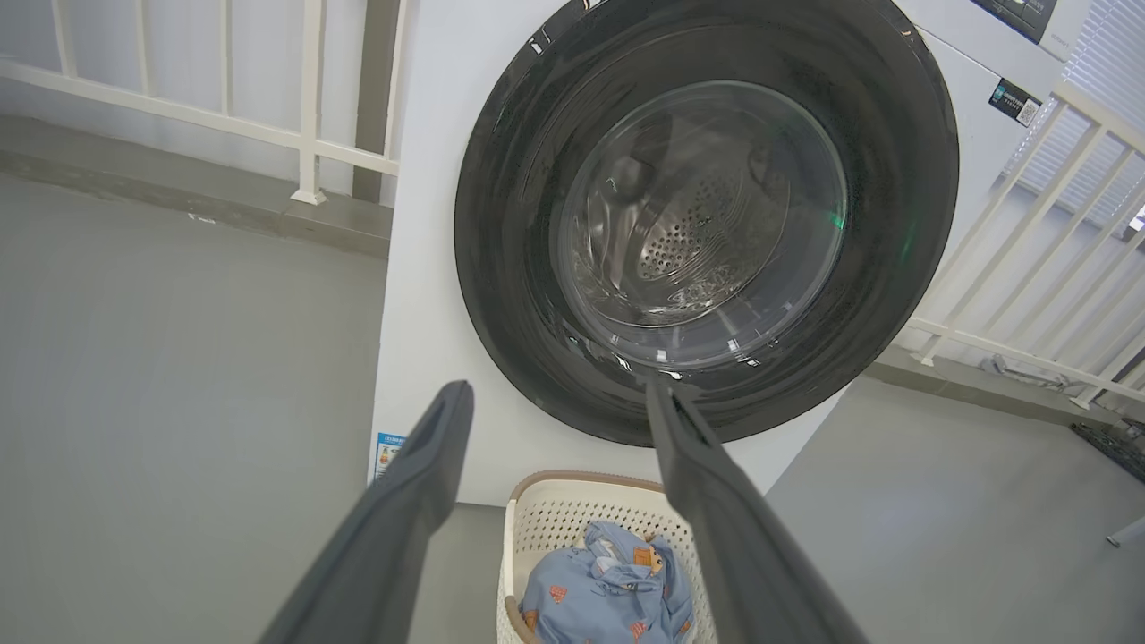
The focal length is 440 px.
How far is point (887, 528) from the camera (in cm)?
86.5
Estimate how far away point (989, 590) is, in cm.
79.4
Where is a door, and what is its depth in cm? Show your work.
Pixel: (511, 224)
Opposite edges: (454, 223), (950, 223)
Apparent size = 950 - 454 = 496 px
Real size: about 46.0 cm
Depth = focal length * real size / apparent size = 440 * 46.0 / 496 = 40.8 cm
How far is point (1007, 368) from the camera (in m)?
1.804
